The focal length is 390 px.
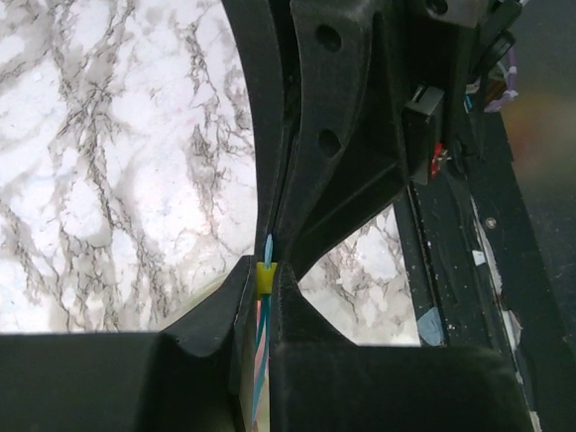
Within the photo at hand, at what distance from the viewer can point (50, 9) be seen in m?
0.476

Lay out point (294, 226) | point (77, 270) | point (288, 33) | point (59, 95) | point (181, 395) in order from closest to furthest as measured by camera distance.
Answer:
point (181, 395), point (288, 33), point (294, 226), point (77, 270), point (59, 95)

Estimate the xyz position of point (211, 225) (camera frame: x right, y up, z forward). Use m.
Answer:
(-0.081, -0.010, 0.410)

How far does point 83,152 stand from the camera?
423mm

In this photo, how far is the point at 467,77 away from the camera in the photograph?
12.8 centimetres

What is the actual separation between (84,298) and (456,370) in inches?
16.28

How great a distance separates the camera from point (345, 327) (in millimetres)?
389

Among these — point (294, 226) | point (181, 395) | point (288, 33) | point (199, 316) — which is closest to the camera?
point (181, 395)

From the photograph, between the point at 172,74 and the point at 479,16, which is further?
the point at 172,74

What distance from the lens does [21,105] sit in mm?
435

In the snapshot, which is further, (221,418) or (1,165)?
(1,165)

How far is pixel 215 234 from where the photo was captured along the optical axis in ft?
1.335

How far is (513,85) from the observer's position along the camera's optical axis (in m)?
0.482

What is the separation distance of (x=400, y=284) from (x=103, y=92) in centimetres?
39.7

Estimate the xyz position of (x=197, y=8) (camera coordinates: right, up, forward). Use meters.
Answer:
(-0.115, 0.264, 0.492)

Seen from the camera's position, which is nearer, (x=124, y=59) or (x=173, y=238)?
(x=173, y=238)

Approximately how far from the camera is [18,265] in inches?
15.05

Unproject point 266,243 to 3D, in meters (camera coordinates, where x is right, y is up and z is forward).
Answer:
(-0.009, -0.011, 0.154)

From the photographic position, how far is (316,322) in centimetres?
8.7

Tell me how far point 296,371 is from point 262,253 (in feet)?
0.406

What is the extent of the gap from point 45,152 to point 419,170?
1.368 feet

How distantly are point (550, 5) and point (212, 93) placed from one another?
0.467m

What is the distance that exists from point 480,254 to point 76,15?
1.824ft
